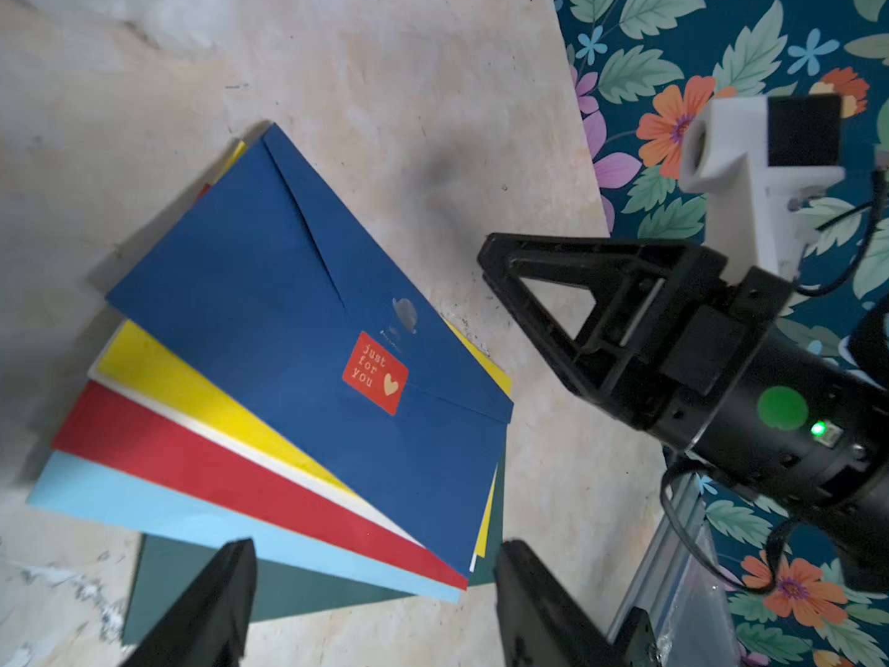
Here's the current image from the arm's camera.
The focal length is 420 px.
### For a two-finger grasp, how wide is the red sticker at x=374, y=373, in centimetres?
2.5cm

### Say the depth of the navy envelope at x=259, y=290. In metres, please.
0.177m

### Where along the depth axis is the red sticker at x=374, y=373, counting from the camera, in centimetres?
21.1cm

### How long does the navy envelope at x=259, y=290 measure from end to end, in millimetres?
217mm

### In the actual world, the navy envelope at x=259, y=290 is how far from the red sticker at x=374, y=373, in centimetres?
7.0cm

